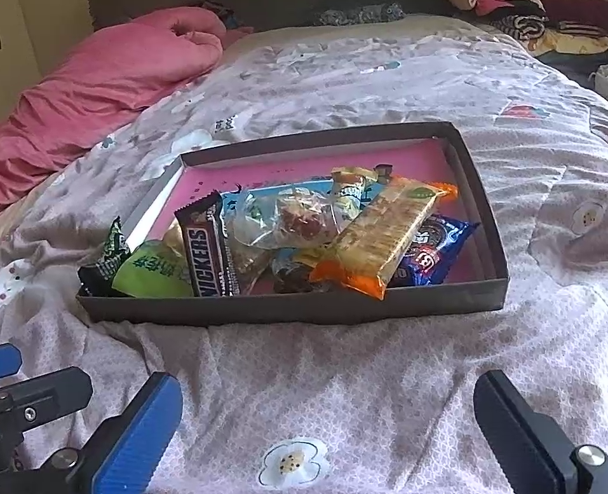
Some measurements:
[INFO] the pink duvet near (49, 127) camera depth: 65.8 centimetres
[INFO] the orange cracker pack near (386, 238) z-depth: 20.8 centimetres
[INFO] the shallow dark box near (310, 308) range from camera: 22.5 centimetres
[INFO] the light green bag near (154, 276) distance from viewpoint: 26.9 centimetres
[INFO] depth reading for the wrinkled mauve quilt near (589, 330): 18.2 centimetres
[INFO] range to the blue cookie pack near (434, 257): 22.7 centimetres
